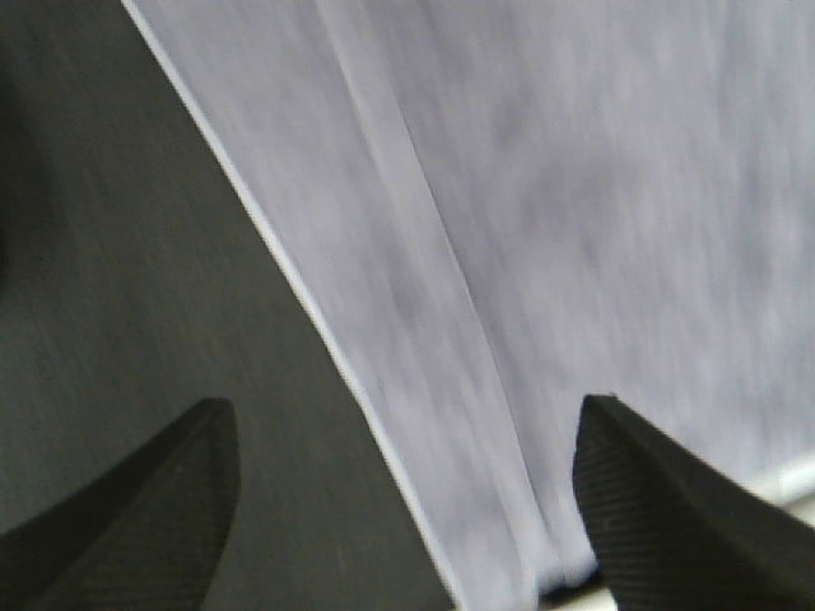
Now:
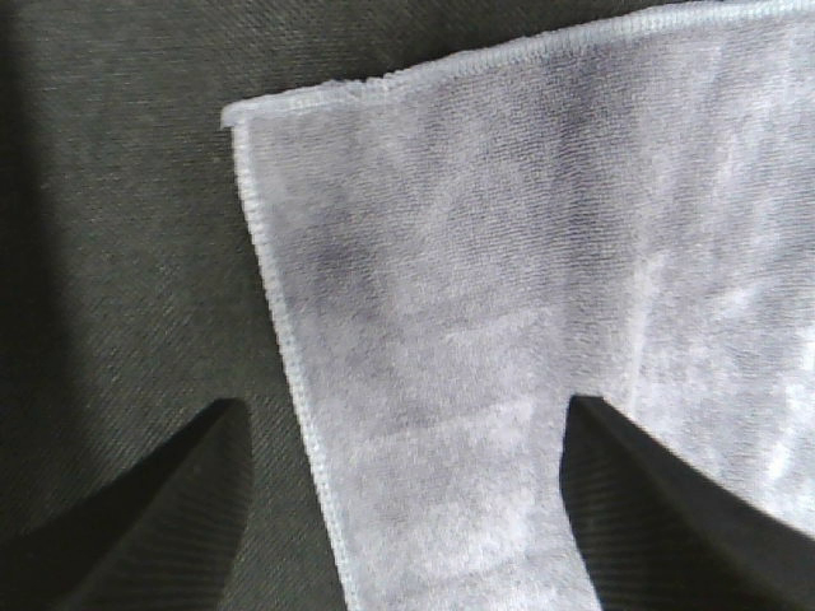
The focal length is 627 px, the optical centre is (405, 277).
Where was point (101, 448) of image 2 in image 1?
[43, 122]
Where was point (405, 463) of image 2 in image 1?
[234, 74]
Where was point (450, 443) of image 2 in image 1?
[258, 51]
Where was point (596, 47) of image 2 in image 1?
out of view
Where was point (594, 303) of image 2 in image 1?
out of view
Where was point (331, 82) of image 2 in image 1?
out of view
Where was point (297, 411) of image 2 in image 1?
[156, 59]
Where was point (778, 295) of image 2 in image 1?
out of view
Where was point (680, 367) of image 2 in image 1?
out of view
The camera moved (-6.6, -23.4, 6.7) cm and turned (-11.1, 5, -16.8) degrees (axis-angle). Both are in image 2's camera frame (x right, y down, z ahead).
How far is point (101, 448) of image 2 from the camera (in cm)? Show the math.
In image 1: (43, 122)
Lens distortion: small
Without the rotation = (43, 122) rotated by (11.1, -5, 16.8) degrees = (19, -153)
Parallax in y = -153 - 448 = -601 px
Pixels from centre = -153 - 277 = -430 px
Depth = (focal length · move down - pixels from centre · move ahead) / parallax = (627 · (-23.4) - (-430) · 6.7) / (-601) = (-14671.8 - (-2881)) / (-601) = -11790.8 / (-601) = 19.6 cm
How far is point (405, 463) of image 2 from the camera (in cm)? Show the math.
In image 1: (234, 74)
Lens distortion: small
Without the rotation = (234, 74) rotated by (11.1, -5, 16.8) degrees = (249, -133)
Parallax in y = -133 - 463 = -596 px
Pixels from centre = -133 - 277 = -410 px
Depth = (focal length · move down - pixels from centre · move ahead) / parallax = (627 · (-23.4) - (-410) · 6.7) / (-596) = (-14671.8 - (-2747)) / (-596) = -11924.8 / (-596) = 20.0 cm
